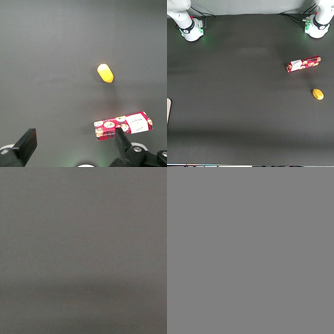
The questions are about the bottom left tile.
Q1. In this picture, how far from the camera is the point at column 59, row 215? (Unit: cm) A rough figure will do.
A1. roughly 50 centimetres

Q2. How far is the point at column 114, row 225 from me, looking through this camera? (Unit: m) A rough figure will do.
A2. roughly 0.49 metres

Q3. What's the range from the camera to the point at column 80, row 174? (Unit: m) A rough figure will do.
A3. roughly 0.48 metres

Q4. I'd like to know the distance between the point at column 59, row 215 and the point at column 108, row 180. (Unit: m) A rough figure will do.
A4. roughly 0.09 metres

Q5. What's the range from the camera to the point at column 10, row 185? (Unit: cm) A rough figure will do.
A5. roughly 50 centimetres

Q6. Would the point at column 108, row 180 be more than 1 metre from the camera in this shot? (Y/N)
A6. N

